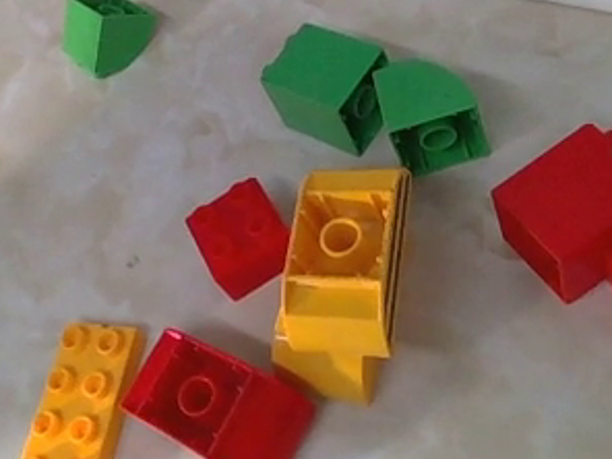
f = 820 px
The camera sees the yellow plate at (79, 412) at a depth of 291 millimeters.
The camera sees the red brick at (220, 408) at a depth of 264 millimeters.
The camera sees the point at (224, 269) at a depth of 291 millimeters.
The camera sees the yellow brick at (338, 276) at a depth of 252 millimeters.
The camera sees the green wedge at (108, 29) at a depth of 366 millimeters.
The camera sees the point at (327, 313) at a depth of 248 millimeters.
